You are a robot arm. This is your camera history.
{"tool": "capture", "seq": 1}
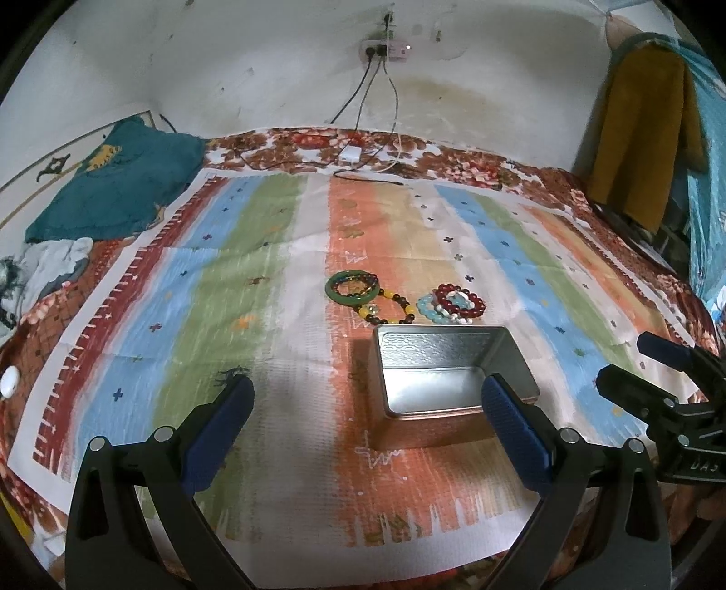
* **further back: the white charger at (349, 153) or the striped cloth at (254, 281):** white charger
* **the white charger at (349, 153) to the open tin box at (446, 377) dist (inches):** 33.7
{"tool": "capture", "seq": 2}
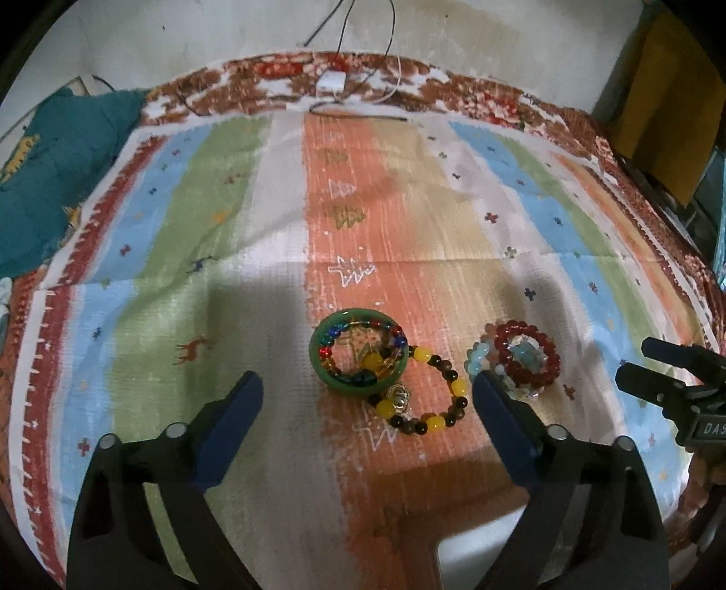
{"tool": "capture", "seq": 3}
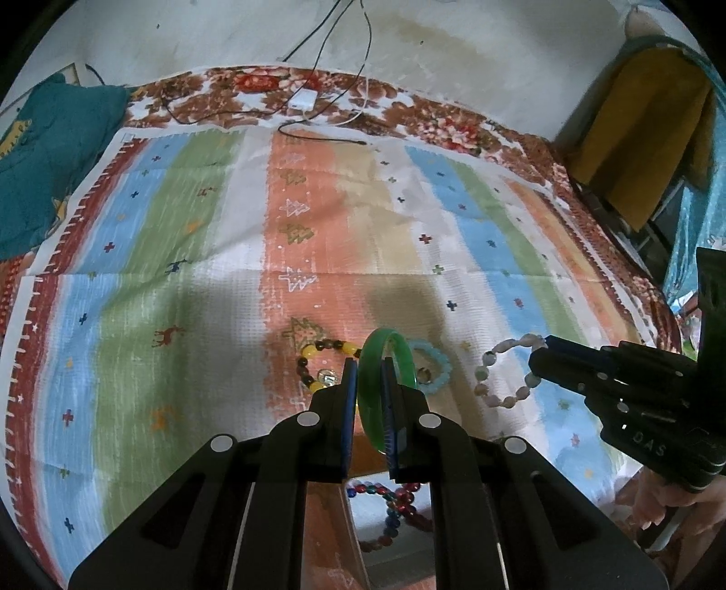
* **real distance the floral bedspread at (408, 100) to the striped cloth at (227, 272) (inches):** 32.5
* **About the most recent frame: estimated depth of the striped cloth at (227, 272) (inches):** 11.2
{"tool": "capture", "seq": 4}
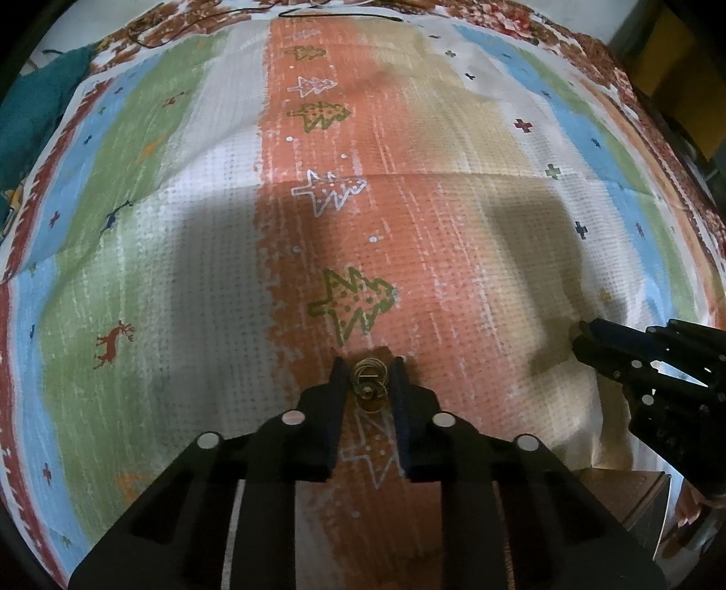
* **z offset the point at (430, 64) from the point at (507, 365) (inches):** 3.8
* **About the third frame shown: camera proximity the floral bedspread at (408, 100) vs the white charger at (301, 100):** white charger
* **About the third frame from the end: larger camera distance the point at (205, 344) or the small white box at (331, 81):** small white box at (331, 81)
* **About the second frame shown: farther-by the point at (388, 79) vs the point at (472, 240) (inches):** 11.2
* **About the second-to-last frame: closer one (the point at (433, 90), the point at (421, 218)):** point at (421, 218)
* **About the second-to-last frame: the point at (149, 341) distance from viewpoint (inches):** 8.3
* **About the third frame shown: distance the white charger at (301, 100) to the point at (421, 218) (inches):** 20.2
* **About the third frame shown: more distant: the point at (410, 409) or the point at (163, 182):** point at (163, 182)
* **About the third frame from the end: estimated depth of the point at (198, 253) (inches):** 9.5
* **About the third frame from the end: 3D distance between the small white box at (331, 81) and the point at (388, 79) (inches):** 6.4
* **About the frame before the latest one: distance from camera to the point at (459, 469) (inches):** 2.3
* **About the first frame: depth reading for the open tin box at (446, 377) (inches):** 11.5
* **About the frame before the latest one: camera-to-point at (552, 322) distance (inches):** 16.1
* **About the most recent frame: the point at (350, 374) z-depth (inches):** 4.8
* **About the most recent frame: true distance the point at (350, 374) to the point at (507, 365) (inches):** 3.3
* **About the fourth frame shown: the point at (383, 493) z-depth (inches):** 4.1
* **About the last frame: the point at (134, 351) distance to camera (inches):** 4.2
